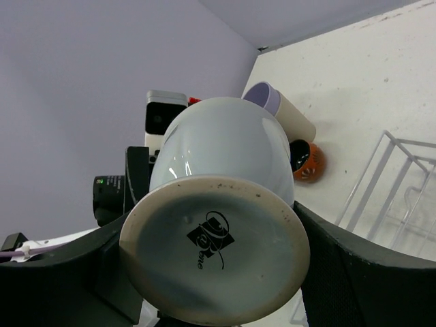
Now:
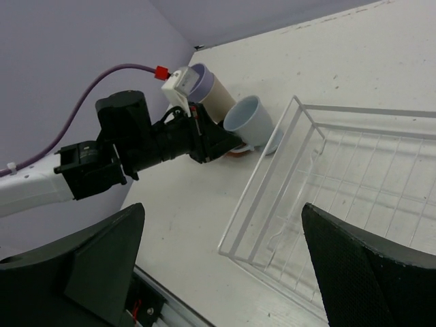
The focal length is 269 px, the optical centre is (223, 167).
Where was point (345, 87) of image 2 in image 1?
out of view
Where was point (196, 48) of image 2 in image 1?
[260, 50]
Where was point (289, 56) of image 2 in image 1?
[372, 58]
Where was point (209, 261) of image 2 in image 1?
hidden
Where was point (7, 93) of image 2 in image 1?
[86, 124]
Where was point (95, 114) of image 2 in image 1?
hidden
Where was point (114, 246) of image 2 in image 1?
on the gripper
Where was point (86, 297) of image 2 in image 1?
on the gripper
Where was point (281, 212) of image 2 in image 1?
hidden
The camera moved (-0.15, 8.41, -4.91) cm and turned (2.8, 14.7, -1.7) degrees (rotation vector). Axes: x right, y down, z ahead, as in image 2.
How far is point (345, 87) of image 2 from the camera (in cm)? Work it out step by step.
Same point in image 1: out of view, so can't triangulate
Depth ~ 50.4 cm
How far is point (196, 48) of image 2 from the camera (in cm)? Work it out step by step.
Same point in image 1: (260, 50)
Lens distortion: small
With the camera's turn undone = (260, 50) rotated by (-2.8, -14.7, 1.7) degrees = (194, 66)
Parallax in y = 66 - 48 = 18 px
Pixels from centre = 66 - 167 = -101 px
Depth = (focal length * move down - pixels from centre * move ahead) / parallax = (269 * 8.41 - (-101) * (-4.91)) / 18 = (2262.29 - 495.91) / 18 = 1766.38 / 18 = 98.1 cm
